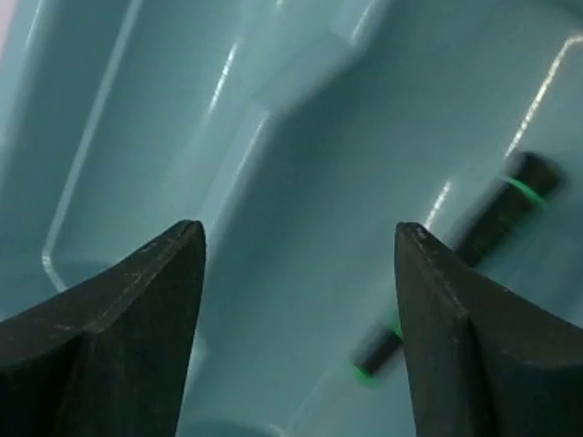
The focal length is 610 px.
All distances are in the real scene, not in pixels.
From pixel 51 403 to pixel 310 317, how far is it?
20.4 cm

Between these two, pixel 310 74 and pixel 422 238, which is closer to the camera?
pixel 422 238

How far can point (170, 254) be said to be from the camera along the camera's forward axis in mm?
123

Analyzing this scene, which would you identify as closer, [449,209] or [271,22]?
[449,209]

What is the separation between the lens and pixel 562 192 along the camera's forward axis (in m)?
0.21

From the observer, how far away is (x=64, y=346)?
7.6 centimetres

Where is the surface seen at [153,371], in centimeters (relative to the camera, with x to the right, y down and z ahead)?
(-2.5, 2.7, 11.2)

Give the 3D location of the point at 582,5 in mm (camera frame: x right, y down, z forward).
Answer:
(87, -64, 171)

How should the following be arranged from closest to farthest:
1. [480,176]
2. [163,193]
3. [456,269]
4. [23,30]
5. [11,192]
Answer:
[456,269], [480,176], [23,30], [11,192], [163,193]

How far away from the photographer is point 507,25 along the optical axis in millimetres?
206

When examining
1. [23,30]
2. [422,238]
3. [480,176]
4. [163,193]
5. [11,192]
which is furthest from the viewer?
[163,193]

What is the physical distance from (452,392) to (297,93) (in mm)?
131

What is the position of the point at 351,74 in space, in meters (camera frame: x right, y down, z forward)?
(0.021, -0.050, 0.207)

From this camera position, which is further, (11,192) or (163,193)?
(163,193)

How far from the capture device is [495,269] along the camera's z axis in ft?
0.74

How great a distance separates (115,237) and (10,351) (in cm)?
27.6

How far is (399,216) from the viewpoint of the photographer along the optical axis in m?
0.24

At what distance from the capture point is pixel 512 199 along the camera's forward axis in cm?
20.8

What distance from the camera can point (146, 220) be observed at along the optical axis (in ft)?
1.10

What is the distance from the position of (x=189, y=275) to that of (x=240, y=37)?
0.577ft

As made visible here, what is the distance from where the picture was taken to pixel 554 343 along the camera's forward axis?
7.4cm

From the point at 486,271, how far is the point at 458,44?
85 mm

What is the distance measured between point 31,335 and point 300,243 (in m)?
0.17
